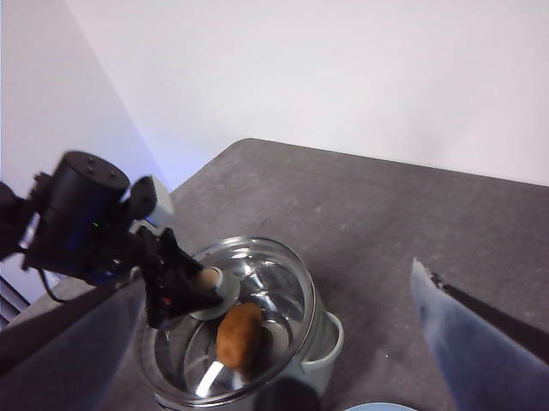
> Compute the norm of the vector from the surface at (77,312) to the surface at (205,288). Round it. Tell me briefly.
Best guess: 38 centimeters.
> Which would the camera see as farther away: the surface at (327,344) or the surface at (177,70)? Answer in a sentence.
The surface at (177,70) is further away.
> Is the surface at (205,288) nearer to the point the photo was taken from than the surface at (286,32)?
yes
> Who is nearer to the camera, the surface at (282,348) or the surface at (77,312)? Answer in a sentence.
That would be the surface at (77,312).
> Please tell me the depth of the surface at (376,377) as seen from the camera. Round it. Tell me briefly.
About 52 centimeters from the camera.
